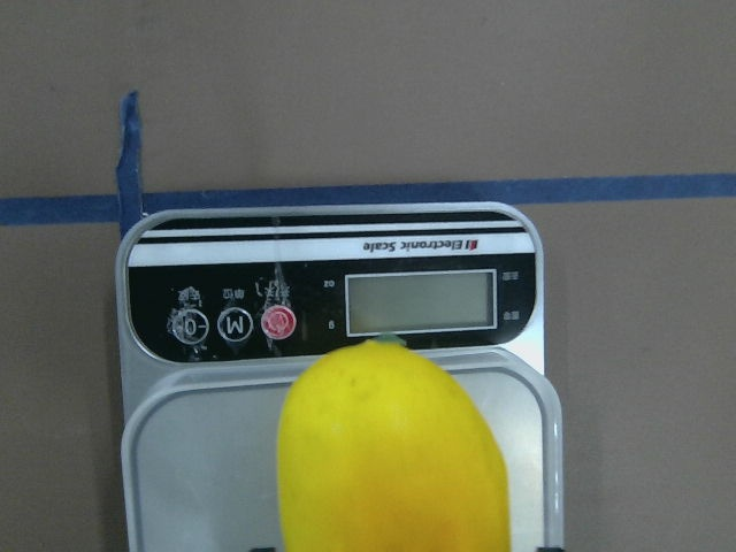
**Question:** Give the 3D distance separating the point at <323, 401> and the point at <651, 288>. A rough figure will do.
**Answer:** 6 inches

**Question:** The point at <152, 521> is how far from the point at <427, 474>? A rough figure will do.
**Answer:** 4 inches

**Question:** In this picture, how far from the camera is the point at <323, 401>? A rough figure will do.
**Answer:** 6 inches

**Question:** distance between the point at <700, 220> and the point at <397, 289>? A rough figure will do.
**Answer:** 5 inches

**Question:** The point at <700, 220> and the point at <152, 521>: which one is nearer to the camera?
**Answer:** the point at <152, 521>

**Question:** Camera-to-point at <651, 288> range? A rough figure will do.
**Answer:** 9 inches

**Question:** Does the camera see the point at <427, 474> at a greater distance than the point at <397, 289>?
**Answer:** no

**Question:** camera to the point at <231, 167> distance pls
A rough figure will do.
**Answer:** 8 inches

